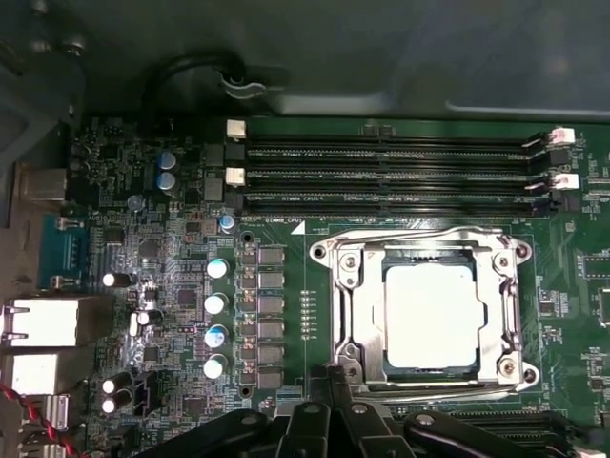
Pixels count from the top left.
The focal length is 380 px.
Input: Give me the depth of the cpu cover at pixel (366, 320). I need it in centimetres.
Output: The depth is 16.1 centimetres.
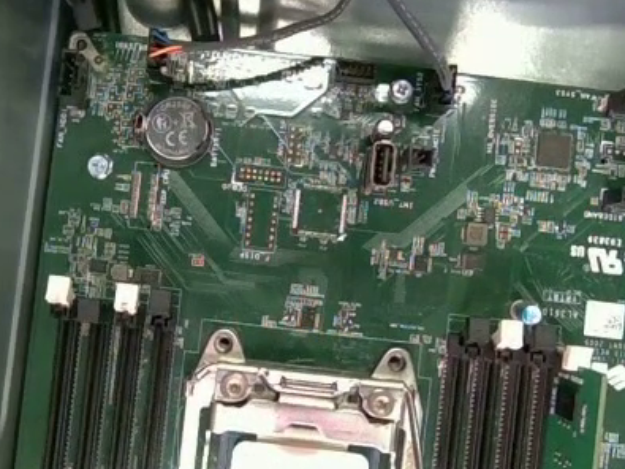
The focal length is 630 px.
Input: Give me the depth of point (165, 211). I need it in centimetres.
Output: The depth is 20.1 centimetres.
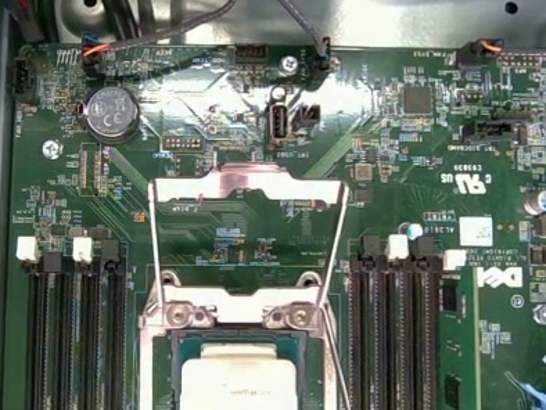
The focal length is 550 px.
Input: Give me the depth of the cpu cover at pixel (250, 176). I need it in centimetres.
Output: The depth is 16.3 centimetres.
